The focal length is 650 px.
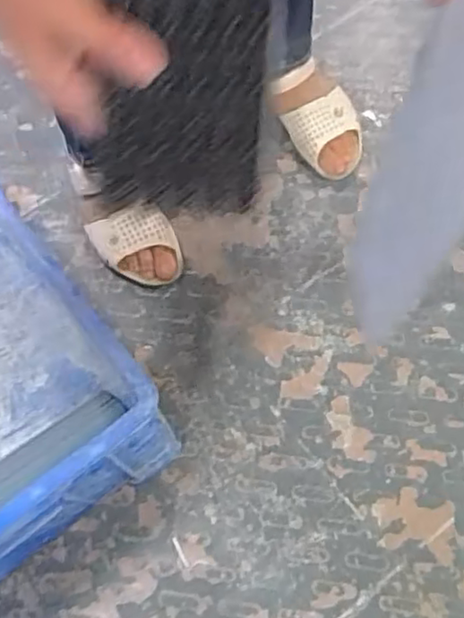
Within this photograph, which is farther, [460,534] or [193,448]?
[193,448]

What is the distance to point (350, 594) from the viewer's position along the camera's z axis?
25.02 inches

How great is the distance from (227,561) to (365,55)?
0.704 m

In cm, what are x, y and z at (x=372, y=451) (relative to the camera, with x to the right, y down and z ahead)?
(15.1, 15.4, 69.3)

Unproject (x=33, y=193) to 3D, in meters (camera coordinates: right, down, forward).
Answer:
(-0.259, -0.151, 0.876)

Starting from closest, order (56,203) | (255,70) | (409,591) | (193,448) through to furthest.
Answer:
(255,70) → (409,591) → (193,448) → (56,203)

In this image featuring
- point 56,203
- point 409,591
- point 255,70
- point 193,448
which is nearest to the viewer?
point 255,70

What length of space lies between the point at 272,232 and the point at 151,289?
0.547 feet

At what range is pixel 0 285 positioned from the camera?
81.9 cm

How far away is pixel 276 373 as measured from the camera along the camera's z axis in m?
0.743

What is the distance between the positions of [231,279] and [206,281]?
3.1 centimetres

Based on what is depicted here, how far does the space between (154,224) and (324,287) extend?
0.719 feet

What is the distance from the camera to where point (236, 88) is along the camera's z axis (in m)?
0.344

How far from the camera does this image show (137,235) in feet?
2.607

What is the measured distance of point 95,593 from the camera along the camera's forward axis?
663 millimetres

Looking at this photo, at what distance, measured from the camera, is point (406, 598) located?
0.630m

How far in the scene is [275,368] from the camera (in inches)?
29.32

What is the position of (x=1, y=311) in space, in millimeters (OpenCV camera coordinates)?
(-277, 4, 805)

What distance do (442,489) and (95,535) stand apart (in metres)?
0.366

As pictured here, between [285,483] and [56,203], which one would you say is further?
[56,203]

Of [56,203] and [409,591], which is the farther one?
[56,203]

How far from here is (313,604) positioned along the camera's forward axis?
637 mm

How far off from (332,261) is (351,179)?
12.0 centimetres
